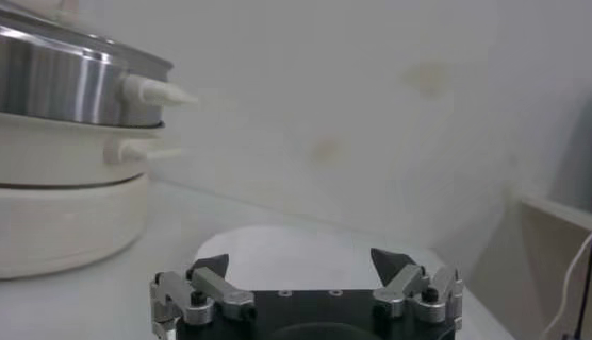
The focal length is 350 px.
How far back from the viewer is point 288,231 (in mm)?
531

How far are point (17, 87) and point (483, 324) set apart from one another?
54.7 centimetres

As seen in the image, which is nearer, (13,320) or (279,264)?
(13,320)

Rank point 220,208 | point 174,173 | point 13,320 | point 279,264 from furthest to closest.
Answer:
point 174,173
point 220,208
point 279,264
point 13,320

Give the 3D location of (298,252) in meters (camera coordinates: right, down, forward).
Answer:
(0.003, 0.118, 0.502)

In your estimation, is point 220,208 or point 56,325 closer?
point 56,325

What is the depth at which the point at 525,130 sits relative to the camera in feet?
2.282

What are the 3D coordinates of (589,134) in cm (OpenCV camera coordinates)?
(57.5, -7.0, 70.0)

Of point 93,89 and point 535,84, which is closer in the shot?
point 93,89

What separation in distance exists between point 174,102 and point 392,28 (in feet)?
1.574

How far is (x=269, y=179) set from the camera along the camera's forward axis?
70.2 centimetres

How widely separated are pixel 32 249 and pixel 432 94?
661 millimetres

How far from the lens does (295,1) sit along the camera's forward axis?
0.656 meters

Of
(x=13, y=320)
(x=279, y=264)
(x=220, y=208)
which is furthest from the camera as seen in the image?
(x=220, y=208)

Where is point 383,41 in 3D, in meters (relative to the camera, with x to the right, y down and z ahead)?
(0.164, -0.240, 0.666)

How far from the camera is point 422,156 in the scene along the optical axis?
2.296ft

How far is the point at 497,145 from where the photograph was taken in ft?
2.293

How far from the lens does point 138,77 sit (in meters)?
0.327

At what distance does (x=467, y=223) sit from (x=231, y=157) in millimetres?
499

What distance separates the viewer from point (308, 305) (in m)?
0.154

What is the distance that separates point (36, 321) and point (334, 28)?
2.025ft

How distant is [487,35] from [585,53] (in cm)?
19.0

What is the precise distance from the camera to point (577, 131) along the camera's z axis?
0.698 meters
